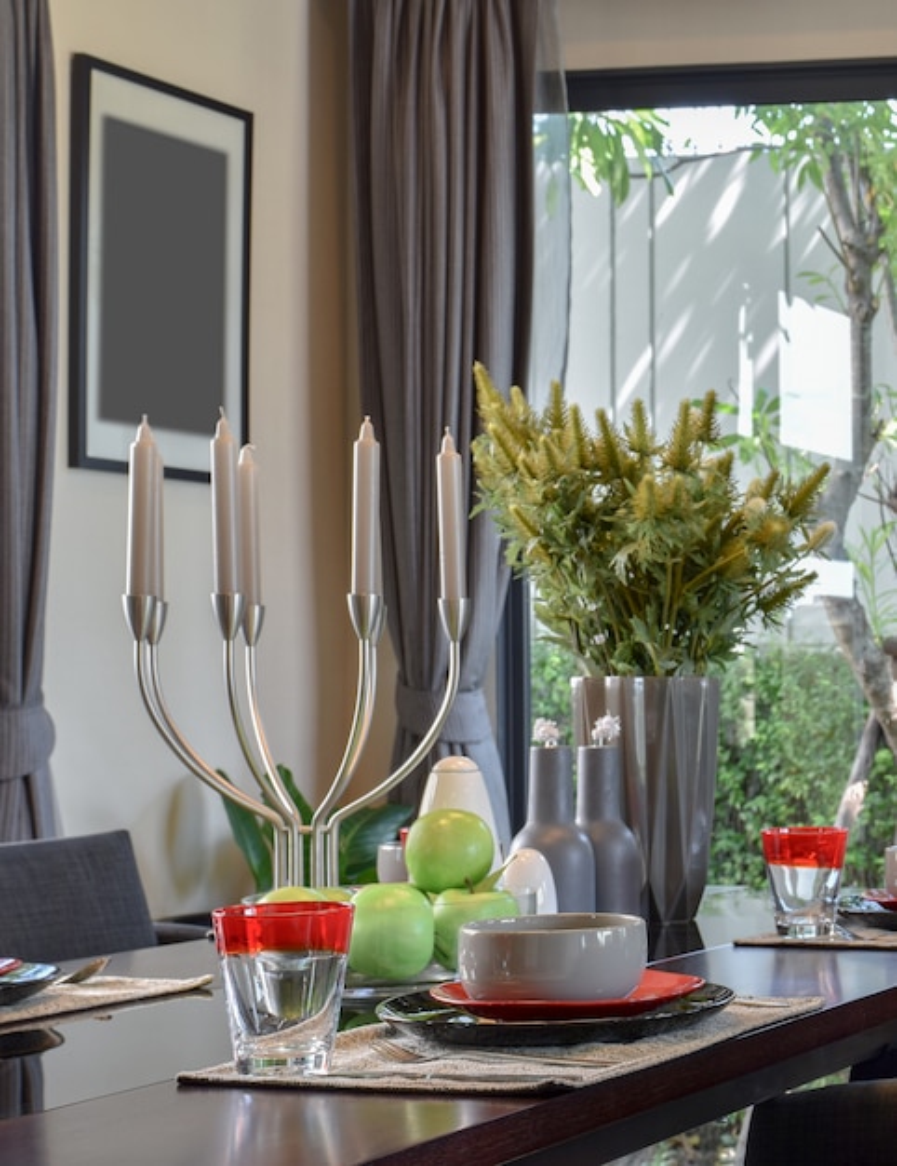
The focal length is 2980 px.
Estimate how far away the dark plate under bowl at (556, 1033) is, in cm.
205.8
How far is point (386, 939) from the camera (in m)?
2.40
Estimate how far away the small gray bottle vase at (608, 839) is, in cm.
288.5
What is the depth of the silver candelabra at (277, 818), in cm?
261.3
